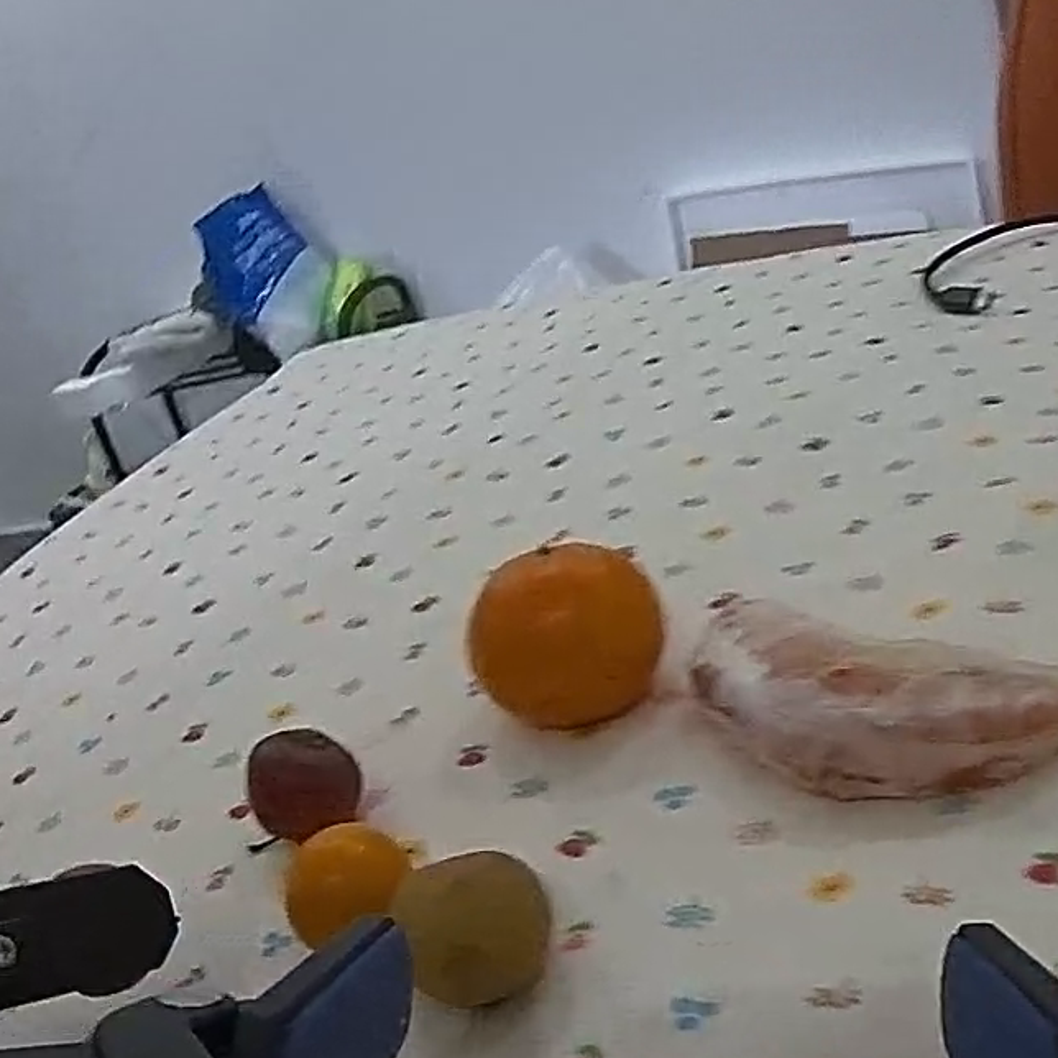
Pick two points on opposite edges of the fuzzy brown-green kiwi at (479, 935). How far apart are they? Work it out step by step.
True span ~ 2.5 cm
Endpoints: (454, 858), (501, 1001)
Apparent span = sqrt((501 - 454)**2 + (1001 - 858)**2) = 151 px
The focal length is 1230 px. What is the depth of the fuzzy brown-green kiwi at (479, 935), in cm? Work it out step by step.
Depth = focal length * true span / apparent span = 1230 * 2.5 / 151 = 20.4 cm
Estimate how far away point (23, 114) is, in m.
1.98
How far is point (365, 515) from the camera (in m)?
0.41
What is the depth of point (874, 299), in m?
0.48
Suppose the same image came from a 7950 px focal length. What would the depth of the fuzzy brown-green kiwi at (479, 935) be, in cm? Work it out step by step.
Depth = focal length * true span / apparent span = 7950 * 2.5 / 151 = 131.6 cm
